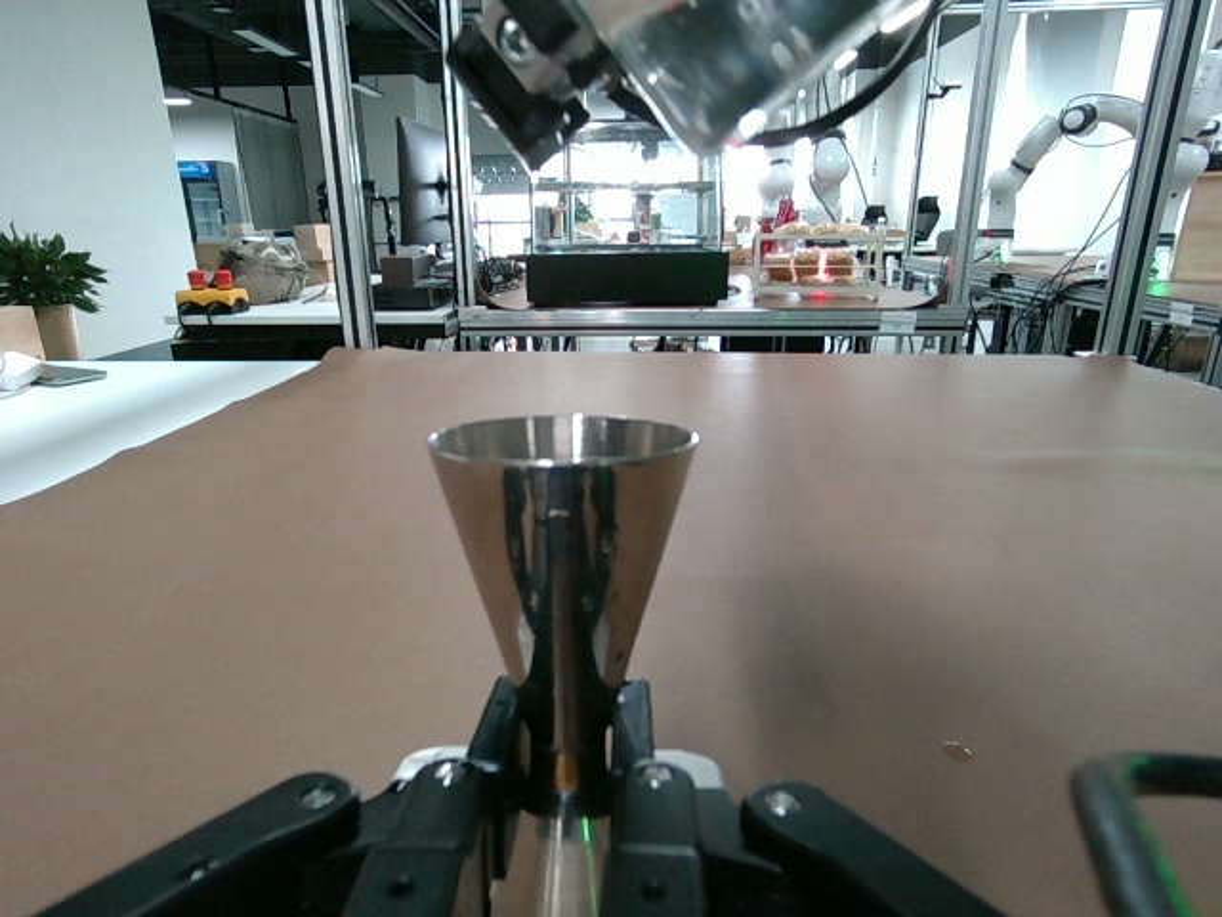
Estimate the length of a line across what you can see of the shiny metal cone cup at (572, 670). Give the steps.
Actual size: about 7.5 cm
Opposite edges: (563, 417), (578, 807)
Size in the image = sqrt((578 - 563)^2 + (807 - 417)^2) = 390 px
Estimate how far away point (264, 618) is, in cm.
40.0
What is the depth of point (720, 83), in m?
0.25
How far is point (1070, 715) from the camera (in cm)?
31.5
